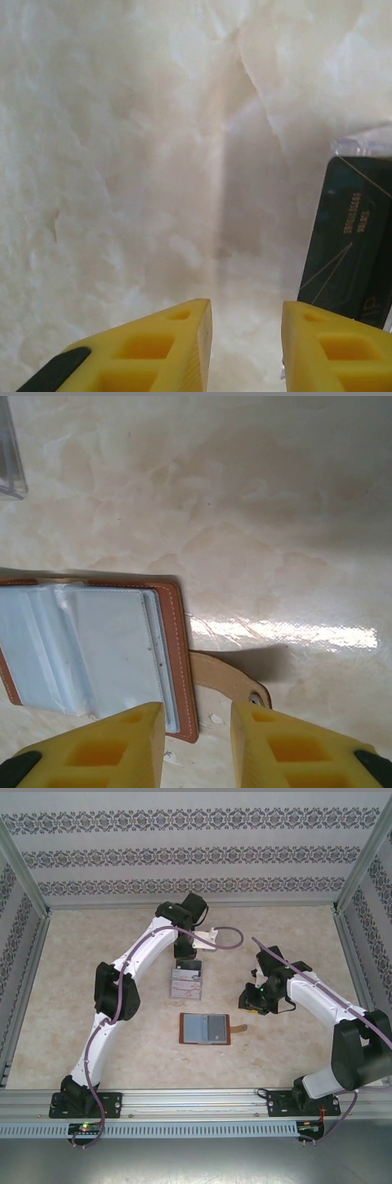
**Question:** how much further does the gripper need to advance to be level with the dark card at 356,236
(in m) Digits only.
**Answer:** 0.03

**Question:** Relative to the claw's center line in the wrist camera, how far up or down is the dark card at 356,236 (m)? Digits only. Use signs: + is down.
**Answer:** -0.01

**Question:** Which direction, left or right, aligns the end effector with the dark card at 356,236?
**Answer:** right

